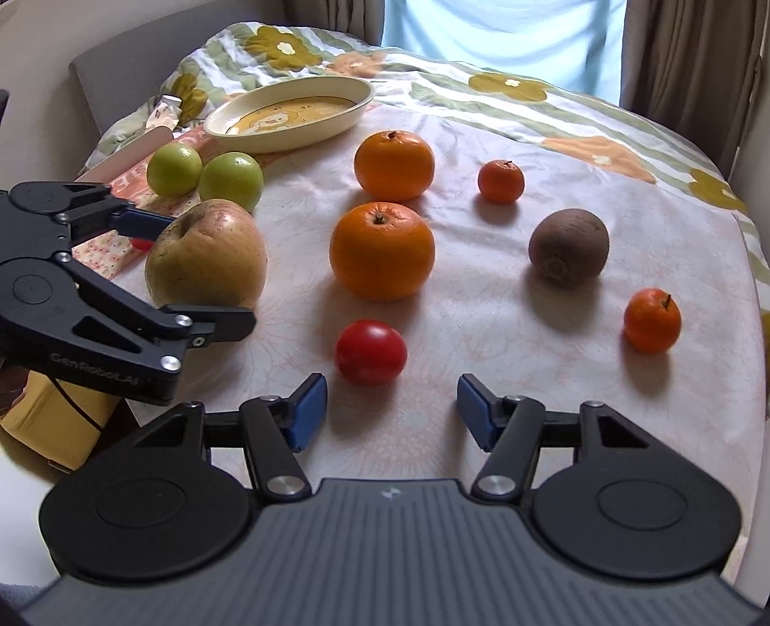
The arm sets a ruler down so it separates the kiwi from the tomato located at <370, 353>. Which side of the ruler is the tomato located at <370, 353> on in the image, left or right?
Left
Sliding the camera sideways to centre the kiwi, which way should it move, right or left?
Right
If you rotated this photo by 180 degrees, would the kiwi be the lower of the two, compared with the tomato located at <370, 353>?
Yes
